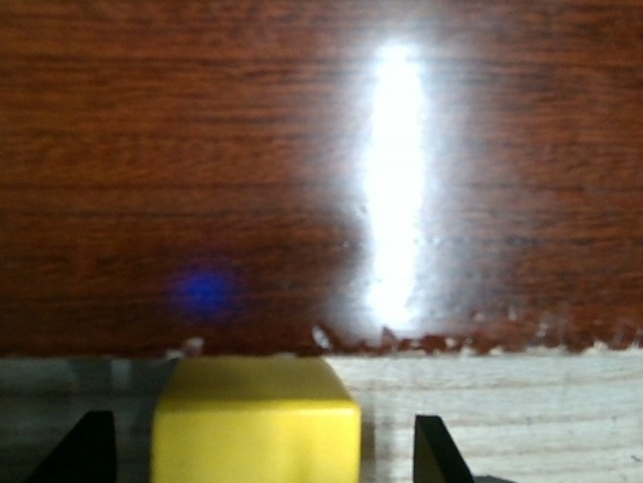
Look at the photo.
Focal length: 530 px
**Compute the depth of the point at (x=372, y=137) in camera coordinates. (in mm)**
approx. 88 mm

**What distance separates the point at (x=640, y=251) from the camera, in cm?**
approx. 9.5 cm

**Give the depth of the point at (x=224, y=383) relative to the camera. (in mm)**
approx. 132 mm

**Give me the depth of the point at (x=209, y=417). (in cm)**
approx. 11.8 cm

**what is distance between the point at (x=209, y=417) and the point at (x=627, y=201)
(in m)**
approx. 0.096 m

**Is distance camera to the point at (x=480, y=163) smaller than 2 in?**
no

